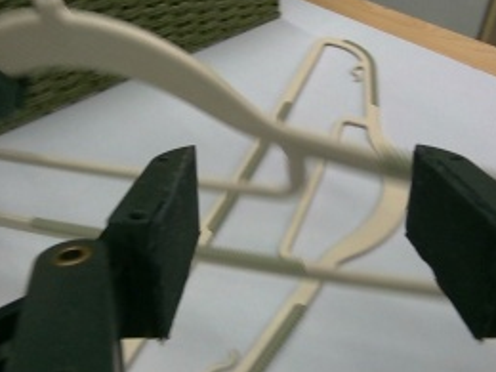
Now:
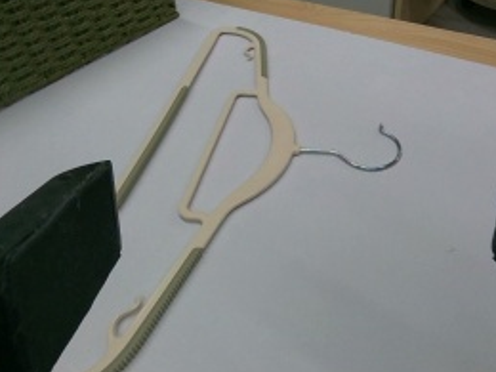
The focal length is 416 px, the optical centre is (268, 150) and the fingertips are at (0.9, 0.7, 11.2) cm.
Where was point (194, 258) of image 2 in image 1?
[295, 316]
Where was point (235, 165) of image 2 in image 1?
[341, 207]
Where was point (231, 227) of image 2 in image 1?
[336, 285]
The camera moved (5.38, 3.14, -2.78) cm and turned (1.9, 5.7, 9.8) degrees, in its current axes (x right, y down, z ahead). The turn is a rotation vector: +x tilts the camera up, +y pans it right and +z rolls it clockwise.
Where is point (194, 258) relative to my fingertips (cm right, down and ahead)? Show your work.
In image 1: (295, 316)
Lens distortion: small
Without the rotation = (295, 316) rotated by (-1.9, -5.7, -9.8) degrees = (283, 328)
Parallax in x = 283 - 194 = 89 px
Pixels from centre = 283 - 268 = 15 px
Depth = (focal length × move right - pixels from centre × move ahead) / parallax = (416 × 5.38 - 15 × (-2.78)) / 89 = (2238.08 - (-41.7)) / 89 = 2279.78 / 89 = 25.6 cm
Right of the camera = (x - centre x) × depth / focal length = (194 - 268) × 25.6 / 416 = -4.6 cm
Down from the camera = (y - centre y) × depth / focal length = (258 - 150) × 25.6 / 416 = 6.6 cm
From the fingertips = (right, down, depth) - fingertips = (-4.6, 6.6, 25.6) - (0.9, 0.7, 11.2) = (-5.5, 5.9, 14.4) cm
Would closing now pinch that exact spot? no
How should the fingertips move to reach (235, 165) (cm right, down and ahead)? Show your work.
In image 1: (341, 207)
Lens distortion: small
Without the rotation = (341, 207) rotated by (-1.9, -5.7, -9.8) degrees = (309, 211)
Parallax in x = 309 - 235 = 74 px
Pixels from centre = 309 - 268 = 41 px
Depth = (focal length × move right - pixels from centre × move ahead) / parallax = (416 × 5.38 - 41 × (-2.78)) / 74 = (2238.08 - (-113.98)) / 74 = 2352.06 / 74 = 31.8 cm
Right of the camera = (x - centre x) × depth / focal length = (235 - 268) × 31.8 / 416 = -2.5 cm
Down from the camera = (y - centre y) × depth / focal length = (165 - 150) × 31.8 / 416 = 1.1 cm
From the fingertips = (right, down, depth) - fingertips = (-2.5, 1.1, 31.8) - (0.9, 0.7, 11.2) = (-3.4, 0.4, 20.6) cm
Would closing now pinch that exact spot? no
